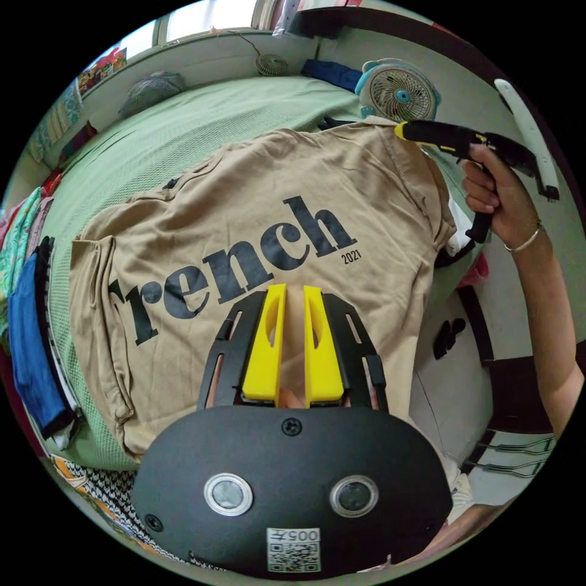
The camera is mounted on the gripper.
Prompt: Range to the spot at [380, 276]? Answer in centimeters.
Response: approximately 20.2 centimeters

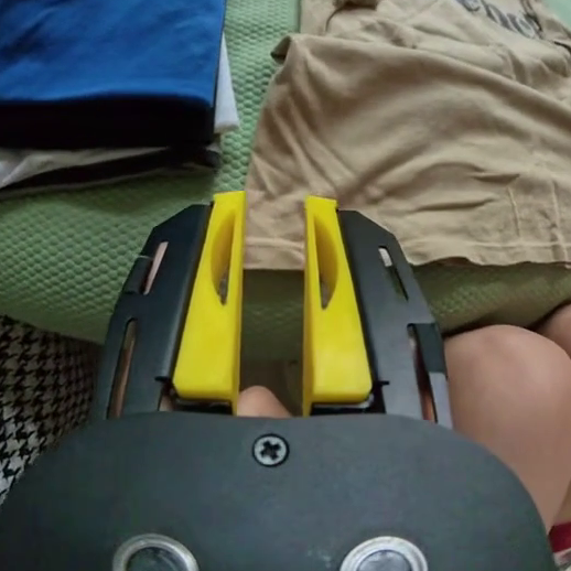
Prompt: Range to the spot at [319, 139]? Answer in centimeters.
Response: approximately 21.1 centimeters

